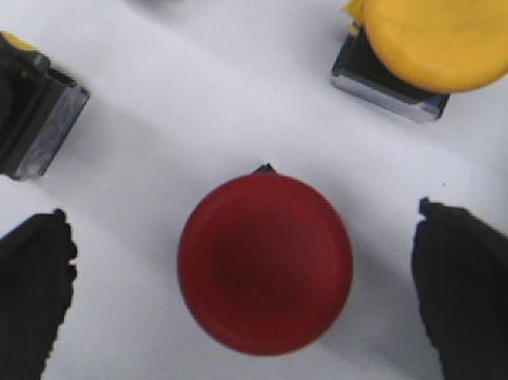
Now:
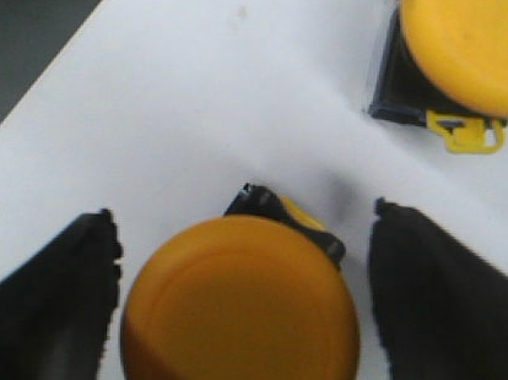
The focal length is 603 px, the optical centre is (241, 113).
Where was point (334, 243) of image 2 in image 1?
[39, 57]
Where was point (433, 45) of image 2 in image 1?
out of view
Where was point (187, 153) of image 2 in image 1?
out of view
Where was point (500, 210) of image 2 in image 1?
[215, 51]
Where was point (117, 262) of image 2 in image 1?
on the gripper
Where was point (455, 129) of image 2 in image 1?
out of view
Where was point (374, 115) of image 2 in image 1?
out of view
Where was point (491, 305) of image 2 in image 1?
on the gripper
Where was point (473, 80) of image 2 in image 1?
out of view
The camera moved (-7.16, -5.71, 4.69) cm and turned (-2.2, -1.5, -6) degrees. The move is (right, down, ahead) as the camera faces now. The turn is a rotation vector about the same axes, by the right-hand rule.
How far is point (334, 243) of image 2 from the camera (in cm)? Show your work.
In image 1: (39, 57)
Lens distortion: small
With the camera's turn undone = (39, 57) rotated by (2.2, 1.5, 6) degrees = (64, 14)
Disparity in x = 64 - 334 = -270 px
Pixels from centre = 64 - 241 = -177 px
Depth = (focal length * move right - pixels from centre * move ahead) / disparity = (603 * (-7.16) - (-177) * 4.69) / (-270) = (-4317.48 - (-830.13)) / (-270) = -3487.35 / (-270) = 12.9 cm
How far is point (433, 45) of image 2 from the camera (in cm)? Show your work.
In image 1: out of view, so can't triangulate
Depth: about 9.8 cm
